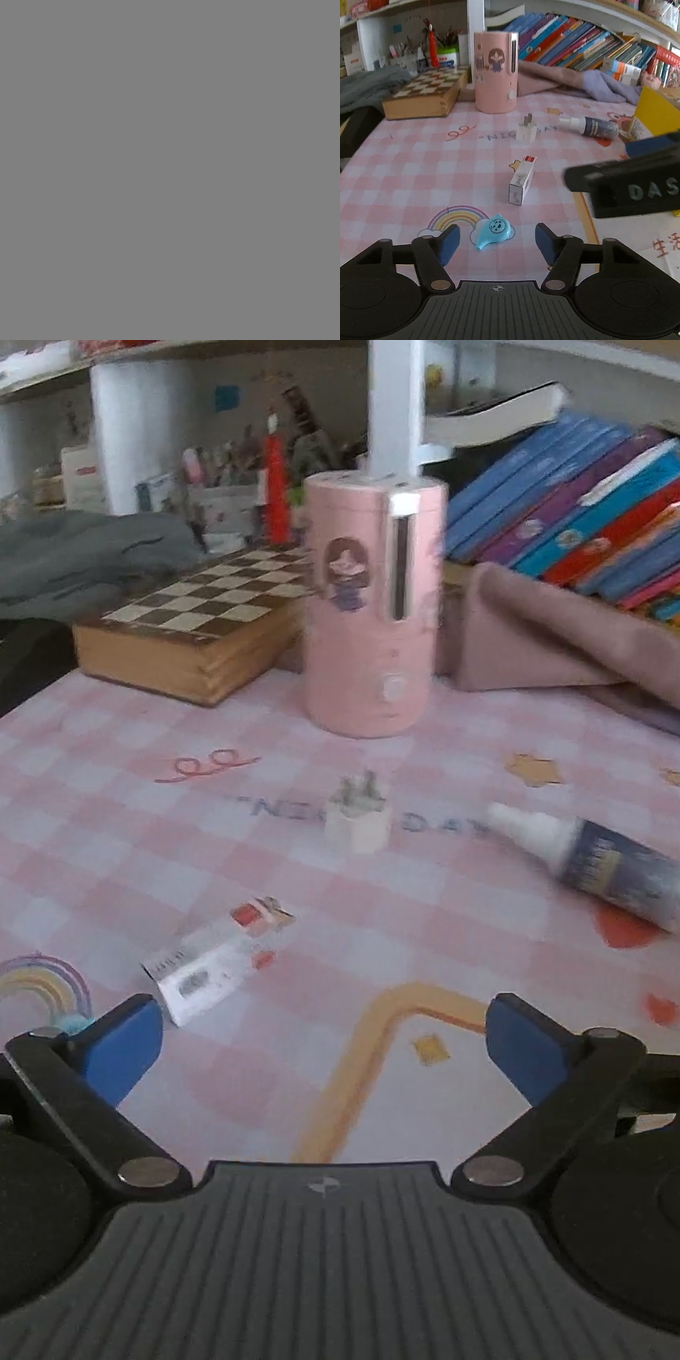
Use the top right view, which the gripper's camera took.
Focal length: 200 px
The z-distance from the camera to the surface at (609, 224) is 20.1 cm.
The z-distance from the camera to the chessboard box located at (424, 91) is 35.0 cm.
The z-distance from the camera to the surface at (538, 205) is 21.8 cm.
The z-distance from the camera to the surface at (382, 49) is 54.6 cm.
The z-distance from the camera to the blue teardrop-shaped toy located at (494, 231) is 17.9 cm.
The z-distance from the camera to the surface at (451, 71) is 47.5 cm.
